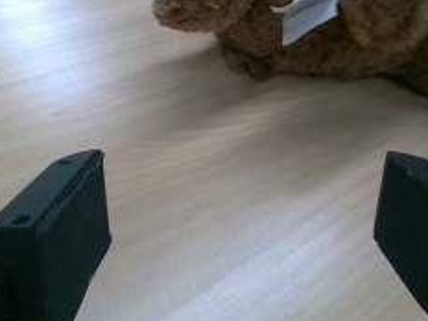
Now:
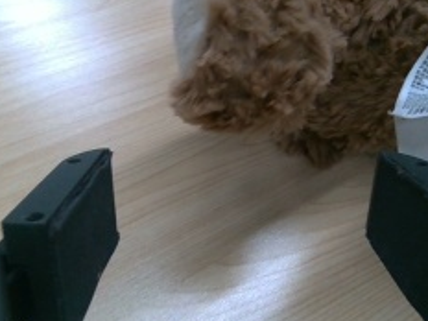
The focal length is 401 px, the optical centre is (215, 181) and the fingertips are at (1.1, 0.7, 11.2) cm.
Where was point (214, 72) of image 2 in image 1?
out of view
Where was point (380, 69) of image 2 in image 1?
[283, 0]
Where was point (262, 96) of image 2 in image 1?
out of view
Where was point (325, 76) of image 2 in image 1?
out of view
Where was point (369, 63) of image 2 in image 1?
out of view
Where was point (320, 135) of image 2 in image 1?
[255, 55]
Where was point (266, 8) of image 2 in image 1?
out of view
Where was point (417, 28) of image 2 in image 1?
out of view
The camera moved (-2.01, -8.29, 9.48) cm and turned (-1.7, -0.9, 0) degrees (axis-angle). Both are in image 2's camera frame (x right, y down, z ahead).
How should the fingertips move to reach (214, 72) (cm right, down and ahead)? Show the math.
Match in image 1: out of view, so can't triangulate
Depth ≈ 12.4 cm
Right of the camera = (x − centre x) × depth ÷ focal length = (214 − 215) × 12.4 ÷ 401 = 0.0 cm
Down from the camera = (y − centre y) × depth ÷ focal length = (72 − 181) × 12.4 ÷ 401 = -3.4 cm
From the fingertips = (right, down, depth) − fingertips = (0.0, -3.4, 12.4) − (1.1, 0.7, 11.2) = (-1.1, -4.1, 1.2) cm
Would the fingertips close on that exact spot? no
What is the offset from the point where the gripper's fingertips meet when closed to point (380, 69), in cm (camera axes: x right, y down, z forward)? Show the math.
Match in image 1: (283, 0)
Lens distortion: small
Without the rotation = (283, 0) rotated by (1.7, 0.9, 0) degrees = (291, -15)
Disparity in x = 291 − 380 = -89 px
Pixels from centre = 291 − 215 = 76 px
Depth = (focal length × move right − pixels from centre × move ahead) ÷ disparity = (401 × (-2.01) − 76 × 9.48) ÷ (-89) = (-806.01 − 720.48) ÷ (-89) = -1526.49 ÷ (-89) = 17.2 cm
Right of the camera = (x − centre x) × depth ÷ focal length = (380 − 215) × 17.2 ÷ 401 = 7.1 cm
Down from the camera = (y − centre y) × depth ÷ focal length = (69 − 181) × 17.2 ÷ 401 = -4.8 cm
From the fingertips = (right, down, depth) − fingertips = (7.1, -4.8, 17.2) − (1.1, 0.7, 11.2) = (6.0, -5.5, 6.0) cm
Would the fingertips close on that exact spot? no
